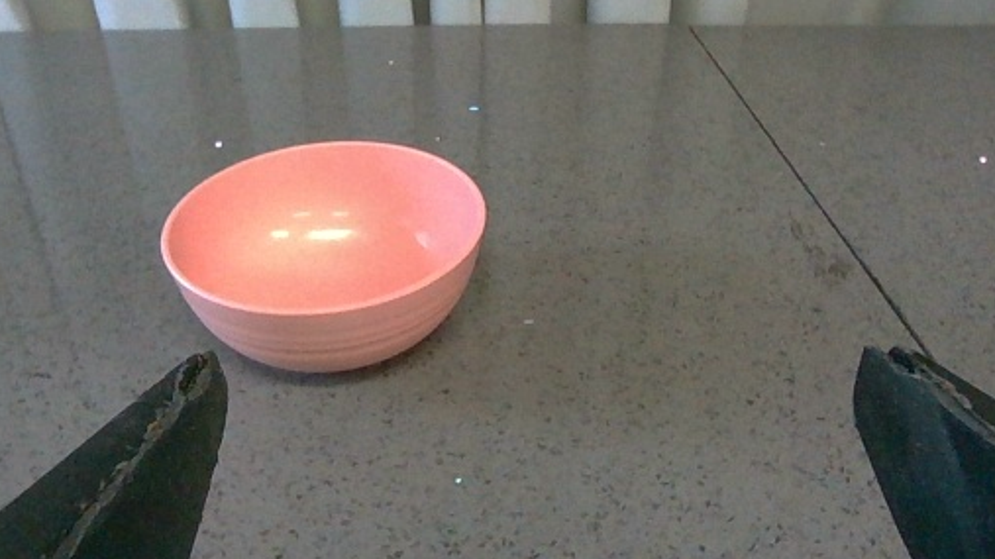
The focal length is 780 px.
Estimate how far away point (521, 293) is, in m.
0.370
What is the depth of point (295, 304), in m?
0.359
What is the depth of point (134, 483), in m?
0.077
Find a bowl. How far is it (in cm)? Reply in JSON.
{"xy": [324, 255], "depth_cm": 38.9}
